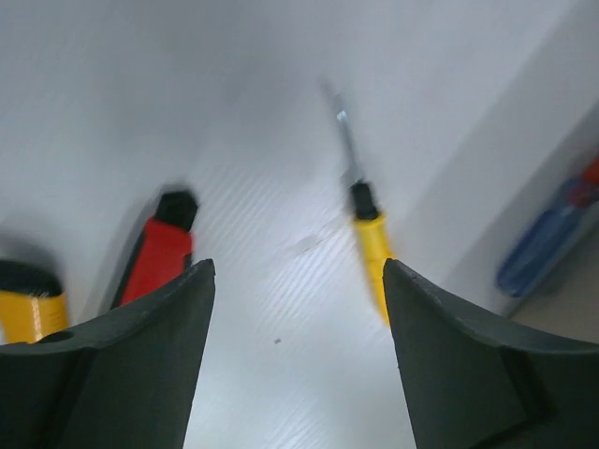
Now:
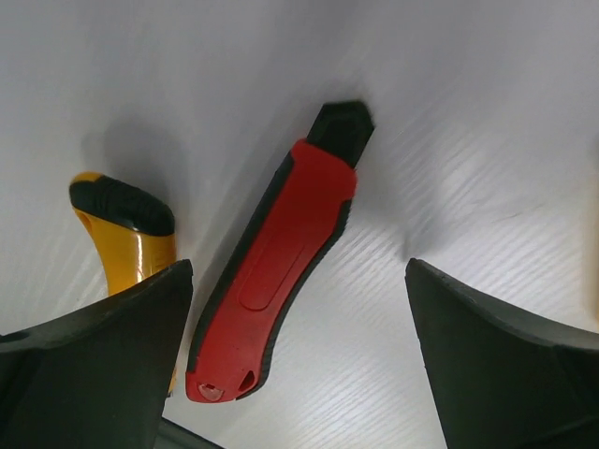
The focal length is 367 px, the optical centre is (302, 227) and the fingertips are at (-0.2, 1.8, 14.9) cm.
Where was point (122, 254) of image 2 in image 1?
[19, 316]
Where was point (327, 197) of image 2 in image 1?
[172, 254]
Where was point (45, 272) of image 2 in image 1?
out of view
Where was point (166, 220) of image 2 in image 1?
[55, 284]
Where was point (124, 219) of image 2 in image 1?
[21, 287]
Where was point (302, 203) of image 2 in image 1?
[156, 260]
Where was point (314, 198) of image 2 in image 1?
[164, 256]
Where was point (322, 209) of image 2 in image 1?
[171, 262]
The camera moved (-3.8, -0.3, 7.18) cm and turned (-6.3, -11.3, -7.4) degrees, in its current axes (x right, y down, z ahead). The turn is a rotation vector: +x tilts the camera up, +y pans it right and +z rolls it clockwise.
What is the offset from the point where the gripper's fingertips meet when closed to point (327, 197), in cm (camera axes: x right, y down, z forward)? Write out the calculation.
Match in image 1: (172, 254)
Lens distortion: small
Without the rotation = (172, 254) rotated by (6.3, 11.3, 7.4) degrees = (249, 202)
Shift in x = 249 − 327 = -78 px
Pixels from centre = 249 − 302 = -53 px
Depth = (focal length × move right − pixels from centre × move ahead) / shift = (367 × (-3.8) − (-53) × 7.18) / (-78) = (-1394.6 − (-380.54)) / (-78) = -1014.06 / (-78) = 13.0 cm
Right of the camera = (x − centre x) × depth / focal length = (327 − 302) × 13.0 / 367 = 0.9 cm
Down from the camera = (y − centre y) × depth / focal length = (197 − 227) × 13.0 / 367 = -1.1 cm
From the fingertips = (right, down, depth) − fingertips = (0.9, -1.1, 13.0) − (-0.2, 1.8, 14.9) = (1.1, -2.9, -1.9) cm
Between the fingers? no
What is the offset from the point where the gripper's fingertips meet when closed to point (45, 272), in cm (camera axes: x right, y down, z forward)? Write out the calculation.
Match in image 1: out of view, so can't triangulate
Depth by eye ≈ 18.1 cm
Right of the camera ≈ -12.9 cm
Down from the camera ≈ 2.3 cm
From the fingertips = (right, down, depth) − fingertips = (-12.9, 2.3, 18.1) − (-0.2, 1.8, 14.9) = (-12.7, 0.5, 3.2) cm
Between the fingers? no
